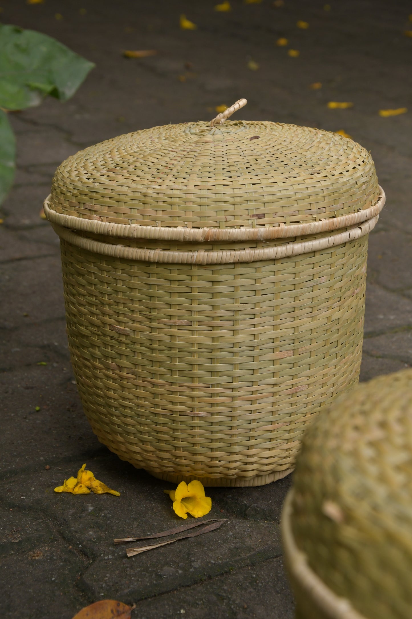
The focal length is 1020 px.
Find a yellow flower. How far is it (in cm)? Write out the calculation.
Location: (84, 484)
Edge pixels: (55, 488), (119, 492)
Apparent size = sqrt((119 - 55)**2 + (492 - 488)**2) = 64 px
Physical size ~ 5.8 cm
Depth = focal length * physical size / apparent size = 1020 * 5.8 / 64 = 92.4 cm
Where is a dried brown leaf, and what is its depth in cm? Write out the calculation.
Location: (168, 532)
Edge pixels: (115, 543), (223, 520)
Apparent size = sqrt((223 - 115)**2 + (543 - 520)**2) = 110 px
Physical size ~ 9.3 cm
Depth = focal length * physical size / apparent size = 1020 * 9.3 / 110 = 86.2 cm
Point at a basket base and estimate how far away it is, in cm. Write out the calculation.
Location: (223, 480)
Edge pixels: (146, 469), (288, 474)
Apparent size = sqrt((288 - 146)**2 + (474 - 469)**2) = 142 px
Physical size ~ 12.6 cm
Depth = focal length * physical size / apparent size = 1020 * 12.6 / 142 = 90.5 cm
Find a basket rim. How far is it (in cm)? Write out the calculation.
Location: (211, 232)
Edge pixels: (53, 222), (379, 212)
Apparent size = sqrt((379 - 53)**2 + (222 - 212)**2) = 326 px
Physical size ~ 25.2 cm
Depth = focal length * physical size / apparent size = 1020 * 25.2 / 326 = 78.8 cm
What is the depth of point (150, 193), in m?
0.797
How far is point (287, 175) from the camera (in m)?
0.810
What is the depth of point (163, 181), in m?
0.808
